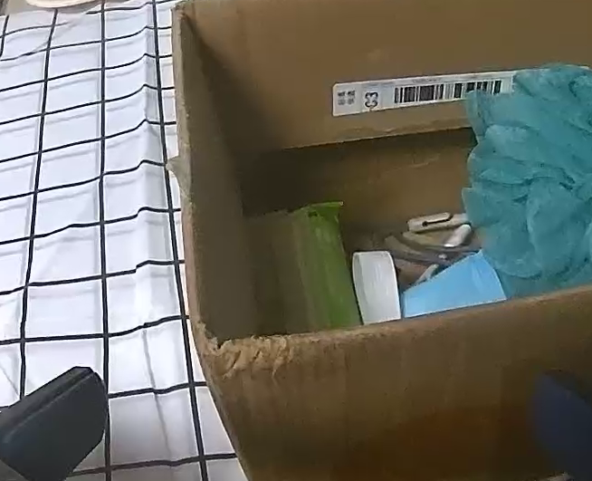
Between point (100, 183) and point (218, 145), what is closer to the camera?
point (218, 145)

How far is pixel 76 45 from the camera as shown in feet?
1.683

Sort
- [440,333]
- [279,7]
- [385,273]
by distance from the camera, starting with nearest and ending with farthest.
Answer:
[440,333]
[279,7]
[385,273]

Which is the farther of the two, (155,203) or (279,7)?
(155,203)

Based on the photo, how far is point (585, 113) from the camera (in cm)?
23.9

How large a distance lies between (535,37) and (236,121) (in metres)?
0.141

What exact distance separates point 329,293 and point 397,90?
0.096 metres

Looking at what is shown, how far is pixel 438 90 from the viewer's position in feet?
0.977

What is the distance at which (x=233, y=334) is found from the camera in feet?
0.656

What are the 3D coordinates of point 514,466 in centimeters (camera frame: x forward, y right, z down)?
(23.8, 8.3, 8.7)

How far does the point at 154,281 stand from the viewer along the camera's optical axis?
0.368 m

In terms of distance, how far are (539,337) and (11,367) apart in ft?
0.922

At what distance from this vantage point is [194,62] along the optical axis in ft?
0.839

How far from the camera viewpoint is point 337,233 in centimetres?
30.9

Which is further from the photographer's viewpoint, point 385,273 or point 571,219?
point 385,273

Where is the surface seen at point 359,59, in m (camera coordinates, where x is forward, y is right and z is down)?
(0.282, 0.027, -0.078)

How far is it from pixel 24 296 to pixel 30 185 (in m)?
0.092

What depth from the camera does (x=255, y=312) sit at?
0.258 m

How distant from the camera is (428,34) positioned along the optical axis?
0.909 ft

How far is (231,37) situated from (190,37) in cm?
1.8

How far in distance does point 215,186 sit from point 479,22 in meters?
0.138

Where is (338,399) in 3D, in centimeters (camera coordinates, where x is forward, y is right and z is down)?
(17.5, 1.1, 4.2)

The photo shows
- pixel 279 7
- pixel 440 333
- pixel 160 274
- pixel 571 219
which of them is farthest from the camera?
pixel 160 274
